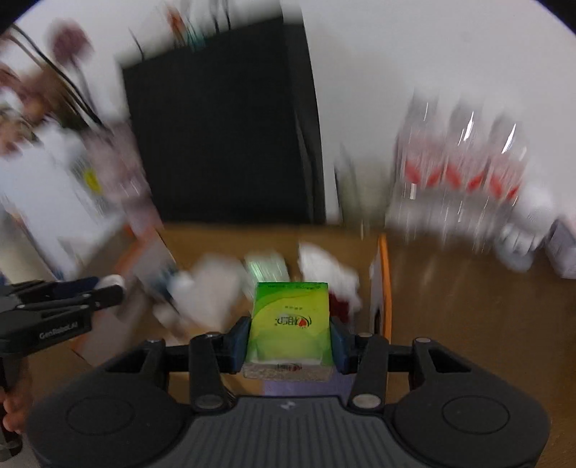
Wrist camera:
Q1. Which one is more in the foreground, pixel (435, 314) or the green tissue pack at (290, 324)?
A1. It looks like the green tissue pack at (290, 324) is nearer.

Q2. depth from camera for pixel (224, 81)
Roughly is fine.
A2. Approximately 24 cm.

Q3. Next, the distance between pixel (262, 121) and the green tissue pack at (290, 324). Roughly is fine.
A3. Just about 22 cm.

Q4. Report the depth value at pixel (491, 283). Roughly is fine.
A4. It's roughly 31 cm from the lens.

